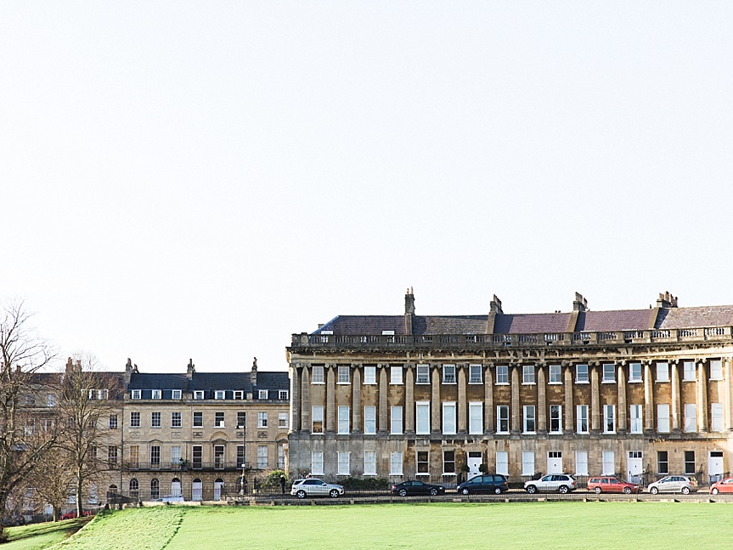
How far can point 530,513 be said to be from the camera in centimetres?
5231

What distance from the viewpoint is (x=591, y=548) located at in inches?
1454

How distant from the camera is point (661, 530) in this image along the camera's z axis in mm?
42667

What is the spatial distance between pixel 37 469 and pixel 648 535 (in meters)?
39.3

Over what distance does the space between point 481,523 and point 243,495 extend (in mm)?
23453

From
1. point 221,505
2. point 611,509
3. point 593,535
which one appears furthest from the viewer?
point 221,505

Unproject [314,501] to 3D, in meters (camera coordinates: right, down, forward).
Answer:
(-2.75, 12.00, 63.21)

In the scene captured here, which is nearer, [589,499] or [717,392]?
[589,499]

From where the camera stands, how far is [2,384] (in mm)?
60646

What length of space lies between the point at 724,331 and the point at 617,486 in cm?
1735

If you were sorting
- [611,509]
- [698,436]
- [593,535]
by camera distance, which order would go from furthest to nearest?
[698,436], [611,509], [593,535]

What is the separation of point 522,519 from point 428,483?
25755 mm

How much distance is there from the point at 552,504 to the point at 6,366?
1120 inches

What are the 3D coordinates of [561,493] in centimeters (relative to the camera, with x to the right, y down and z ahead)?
(1068, 1199, 6542)

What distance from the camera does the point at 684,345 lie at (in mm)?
79209

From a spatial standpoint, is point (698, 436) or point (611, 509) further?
point (698, 436)

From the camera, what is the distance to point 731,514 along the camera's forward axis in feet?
158

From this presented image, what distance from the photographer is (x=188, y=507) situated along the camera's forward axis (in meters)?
62.0

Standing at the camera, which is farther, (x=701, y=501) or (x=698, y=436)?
(x=698, y=436)

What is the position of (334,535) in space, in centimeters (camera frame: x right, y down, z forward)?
(-118, 955, 4359)

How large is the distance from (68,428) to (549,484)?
2795 centimetres

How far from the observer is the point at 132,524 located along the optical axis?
187 ft

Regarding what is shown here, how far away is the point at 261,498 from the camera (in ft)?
213
